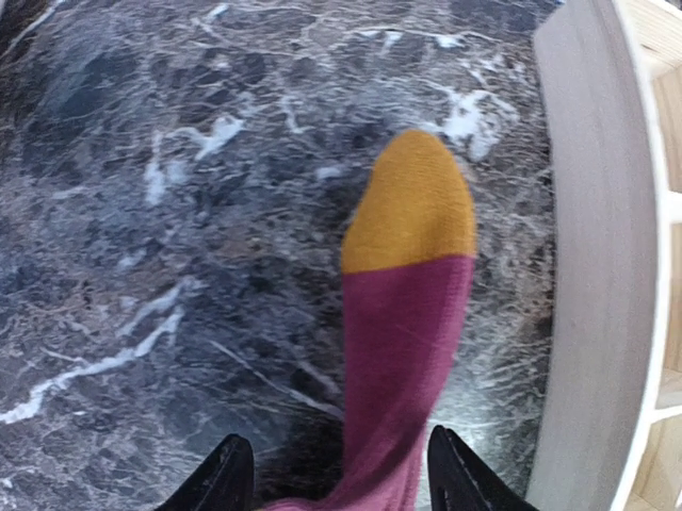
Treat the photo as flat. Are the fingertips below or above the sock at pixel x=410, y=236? below
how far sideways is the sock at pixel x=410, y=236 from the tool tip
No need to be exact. right by 0.02 metres
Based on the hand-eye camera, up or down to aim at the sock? up
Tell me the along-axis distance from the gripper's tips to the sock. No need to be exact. 0.03 metres
